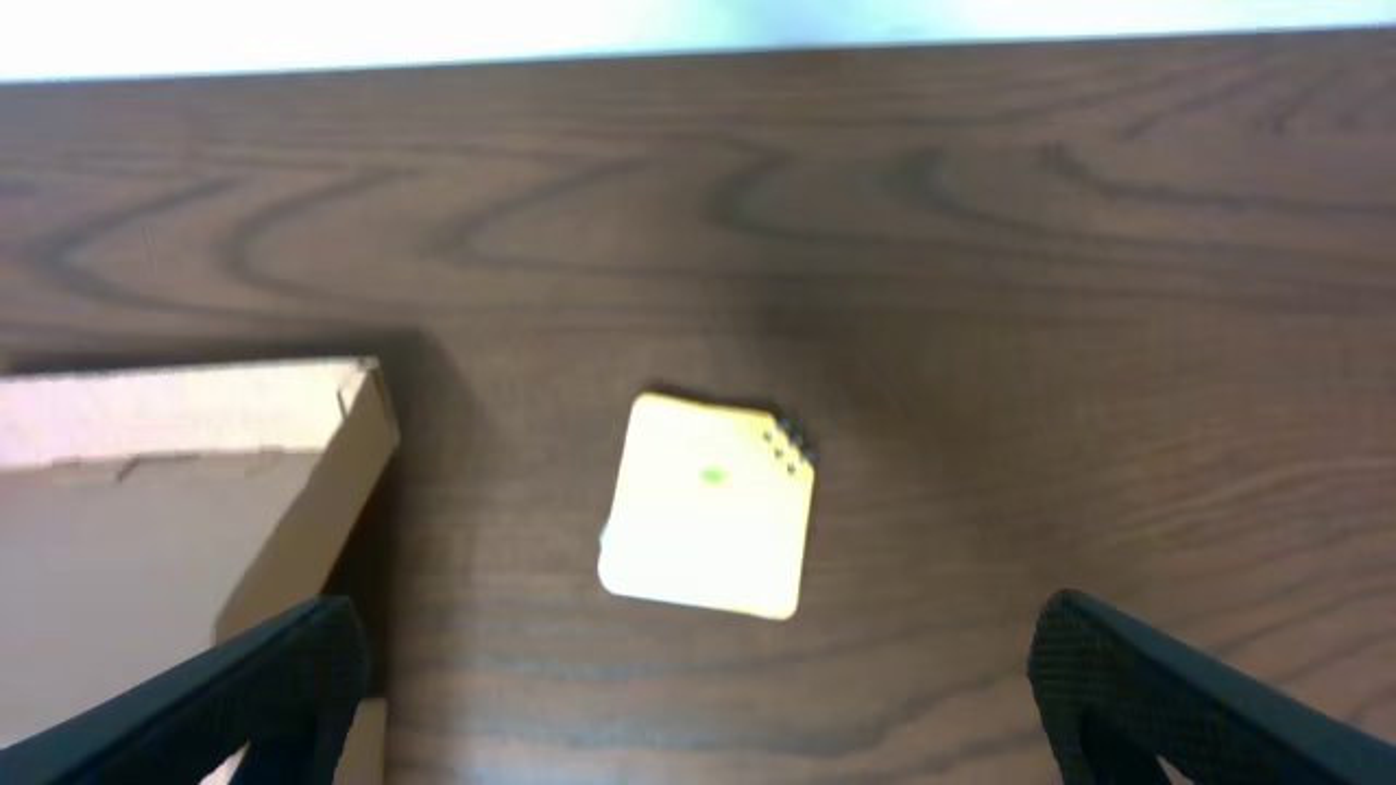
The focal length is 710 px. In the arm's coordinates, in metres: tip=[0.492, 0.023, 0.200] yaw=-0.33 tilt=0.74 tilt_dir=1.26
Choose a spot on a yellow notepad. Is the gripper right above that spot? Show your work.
Yellow notepad: pixel (714, 482)
Going straight down, the gripper lands at: (702, 629)
Gap right in the image ≈ 0.004 m
Gap up in the image ≈ 0.059 m
Image right, in the arm's axes = (cos(yaw), sin(yaw)) = (cos(-0.33), sin(-0.33)) = (0.946, -0.324)
Image up, in the arm's axes = (-sin(yaw), cos(yaw)) = (0.324, 0.946)
Move = gap right * image right + gap up * image up = 0.004 * (0.946, -0.324) + 0.059 * (0.324, 0.946) = (0.023, 0.055) m
Target = tip + move = (0.492, 0.023) + (0.023, 0.055) = (0.515, 0.078) m
Distance to move = sqrt(0.023^2 + 0.055^2) = 0.060 m
Lined up (within 0.02 m)? 0.060 >= 0.02, so no
